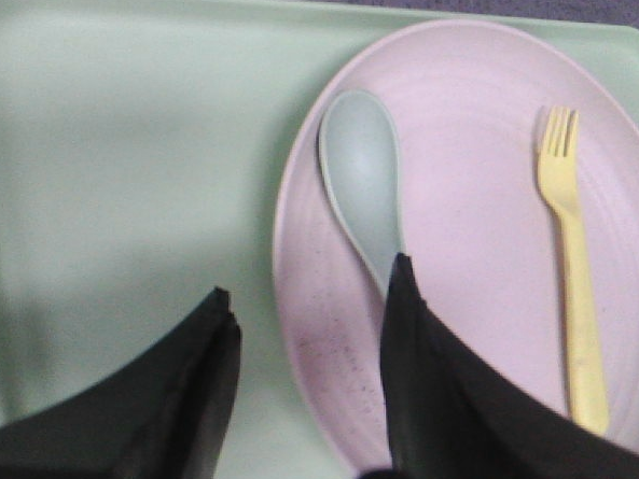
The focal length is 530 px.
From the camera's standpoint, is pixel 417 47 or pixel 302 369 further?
pixel 417 47

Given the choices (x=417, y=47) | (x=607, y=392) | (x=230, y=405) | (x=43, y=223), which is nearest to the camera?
(x=230, y=405)

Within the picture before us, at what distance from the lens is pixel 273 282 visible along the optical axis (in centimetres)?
19.9

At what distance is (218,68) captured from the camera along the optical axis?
200 mm

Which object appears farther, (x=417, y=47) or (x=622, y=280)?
(x=622, y=280)

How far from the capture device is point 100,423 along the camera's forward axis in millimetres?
70

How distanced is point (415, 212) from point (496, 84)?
0.278ft

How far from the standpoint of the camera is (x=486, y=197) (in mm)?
247

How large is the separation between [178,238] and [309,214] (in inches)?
1.99

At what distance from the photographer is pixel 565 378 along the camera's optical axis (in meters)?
0.251

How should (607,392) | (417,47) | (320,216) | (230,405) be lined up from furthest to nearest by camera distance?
(607,392) > (417,47) > (320,216) > (230,405)

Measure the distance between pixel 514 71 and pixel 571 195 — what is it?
67 mm

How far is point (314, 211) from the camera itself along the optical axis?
20.7 centimetres

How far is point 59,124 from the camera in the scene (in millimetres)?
177

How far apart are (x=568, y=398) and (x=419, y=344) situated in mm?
181

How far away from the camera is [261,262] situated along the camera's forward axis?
0.199 metres

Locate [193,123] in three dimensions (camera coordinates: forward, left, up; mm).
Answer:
(195, 47, 43)

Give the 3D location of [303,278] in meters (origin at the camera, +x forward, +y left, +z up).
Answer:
(0.200, 0.006, -0.015)

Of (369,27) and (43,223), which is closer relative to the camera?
(43,223)

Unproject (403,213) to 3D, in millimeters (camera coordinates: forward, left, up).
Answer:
(226, -36, 11)

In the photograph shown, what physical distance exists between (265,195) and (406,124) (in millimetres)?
75

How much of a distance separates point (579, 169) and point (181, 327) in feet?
0.792

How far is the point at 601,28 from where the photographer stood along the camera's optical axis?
28.7 centimetres
